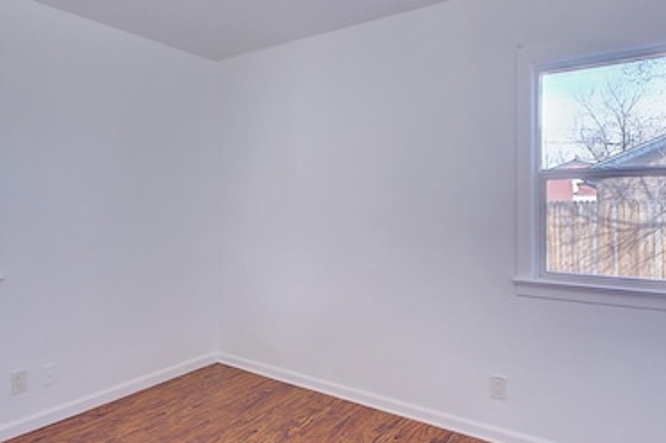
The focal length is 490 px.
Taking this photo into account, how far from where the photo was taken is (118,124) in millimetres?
3269

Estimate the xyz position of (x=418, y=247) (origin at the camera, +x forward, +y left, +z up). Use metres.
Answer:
(3.16, -0.52, -0.17)

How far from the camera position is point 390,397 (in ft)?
10.7

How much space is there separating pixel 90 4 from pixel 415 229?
243 centimetres

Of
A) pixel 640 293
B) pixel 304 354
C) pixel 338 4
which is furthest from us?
pixel 304 354

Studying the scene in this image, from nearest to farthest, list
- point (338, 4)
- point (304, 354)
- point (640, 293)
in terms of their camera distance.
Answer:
point (640, 293)
point (338, 4)
point (304, 354)

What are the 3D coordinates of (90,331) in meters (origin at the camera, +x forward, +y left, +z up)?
(3.08, 1.64, -0.74)

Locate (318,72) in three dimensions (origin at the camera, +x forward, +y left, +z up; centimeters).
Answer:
(356, 13, 107)

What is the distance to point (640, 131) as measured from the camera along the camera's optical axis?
262cm

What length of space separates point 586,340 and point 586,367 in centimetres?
14

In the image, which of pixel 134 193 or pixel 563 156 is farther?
pixel 134 193

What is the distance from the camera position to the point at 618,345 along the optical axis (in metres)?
2.61

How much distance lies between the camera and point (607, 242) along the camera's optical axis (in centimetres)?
268

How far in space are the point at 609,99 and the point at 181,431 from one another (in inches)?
118

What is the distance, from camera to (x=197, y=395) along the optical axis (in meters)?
3.36

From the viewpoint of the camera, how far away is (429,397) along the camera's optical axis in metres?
3.12

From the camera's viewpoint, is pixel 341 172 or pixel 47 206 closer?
pixel 47 206

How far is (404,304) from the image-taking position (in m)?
3.22

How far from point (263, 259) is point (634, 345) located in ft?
8.04

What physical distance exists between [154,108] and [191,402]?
2.16 m

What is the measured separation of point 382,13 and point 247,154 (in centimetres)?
149

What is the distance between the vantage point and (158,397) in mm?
3294
